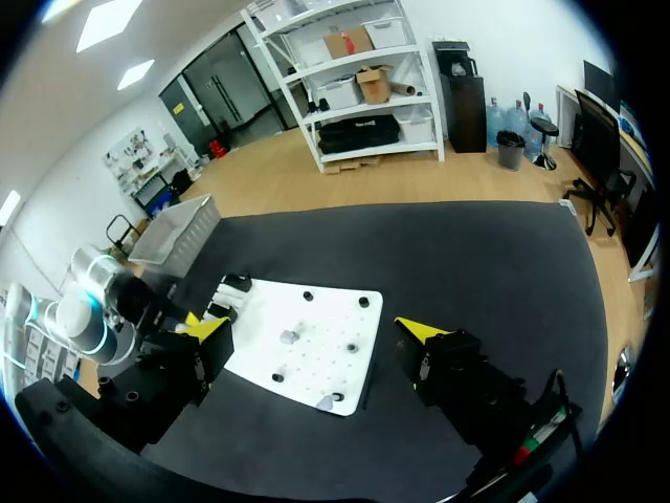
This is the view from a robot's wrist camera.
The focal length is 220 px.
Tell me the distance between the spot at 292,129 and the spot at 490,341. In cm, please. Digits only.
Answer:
409.6
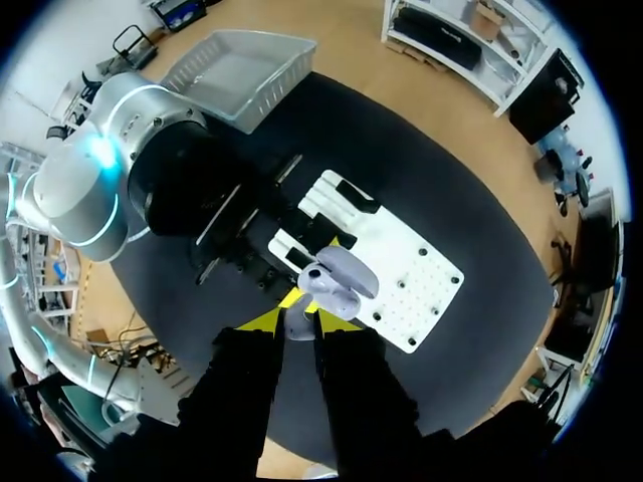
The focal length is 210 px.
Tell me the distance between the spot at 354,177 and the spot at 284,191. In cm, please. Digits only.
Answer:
11.4
